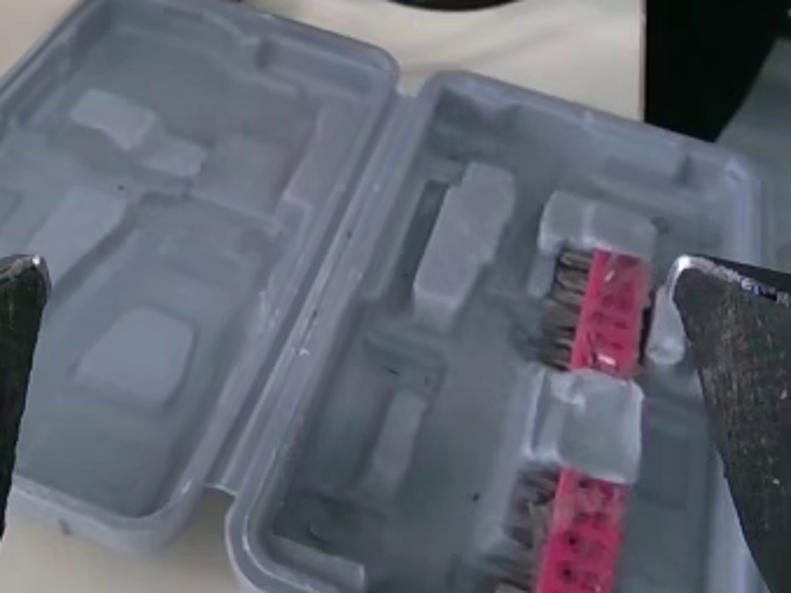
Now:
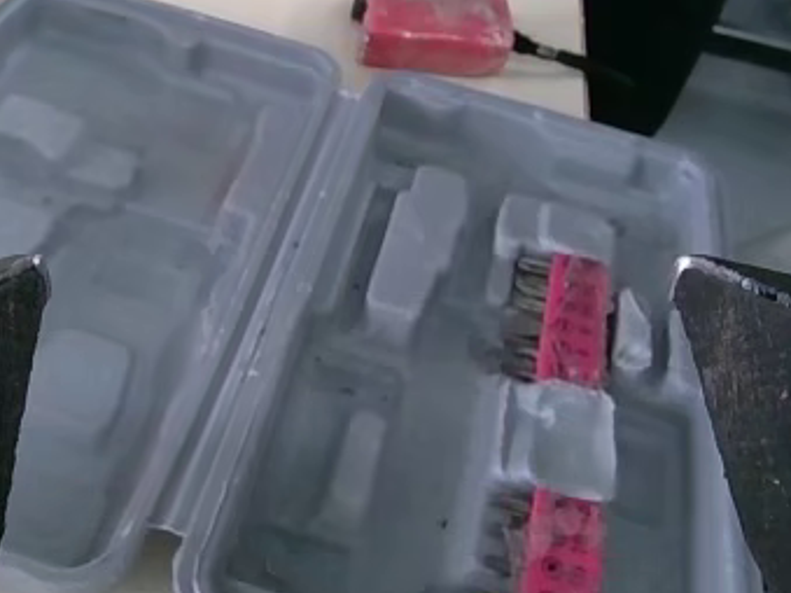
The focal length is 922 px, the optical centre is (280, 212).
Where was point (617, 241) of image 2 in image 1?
[658, 239]
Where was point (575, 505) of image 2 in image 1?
[598, 486]
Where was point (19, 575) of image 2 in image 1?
[91, 522]
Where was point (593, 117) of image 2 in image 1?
[646, 117]
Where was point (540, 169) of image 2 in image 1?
[588, 167]
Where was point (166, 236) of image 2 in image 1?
[230, 223]
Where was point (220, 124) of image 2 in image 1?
[284, 118]
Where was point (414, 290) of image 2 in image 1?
[458, 280]
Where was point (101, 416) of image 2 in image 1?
[166, 386]
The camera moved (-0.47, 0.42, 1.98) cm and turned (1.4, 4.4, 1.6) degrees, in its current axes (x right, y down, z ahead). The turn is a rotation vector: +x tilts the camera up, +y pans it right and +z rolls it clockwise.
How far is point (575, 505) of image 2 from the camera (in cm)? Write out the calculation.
Match in image 1: (598, 486)
Lens distortion: small
Corrected for the turn = (598, 486) rotated by (-1.4, -4.4, -1.6) degrees = (530, 496)
Disparity in x = 530 - 575 = -45 px
Pixels from centre = 530 - 280 = 250 px
Depth = (focal length · move right - pixels from centre · move ahead) / disparity = (922 · (-0.47) - 250 · 1.98) / (-45) = (-433.34 - 495) / (-45) = -928.34 / (-45) = 20.6 cm
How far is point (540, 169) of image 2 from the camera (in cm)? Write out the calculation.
Match in image 1: (588, 167)
Lens distortion: small
Corrected for the turn = (588, 167) rotated by (-1.4, -4.4, -1.6) degrees = (510, 183)
Disparity in x = 510 - 540 = -30 px
Pixels from centre = 510 - 280 = 230 px
Depth = (focal length · move right - pixels from centre · move ahead) / disparity = (922 · (-0.47) - 230 · 1.98) / (-30) = (-433.34 - 455.4) / (-30) = -888.74 / (-30) = 29.6 cm
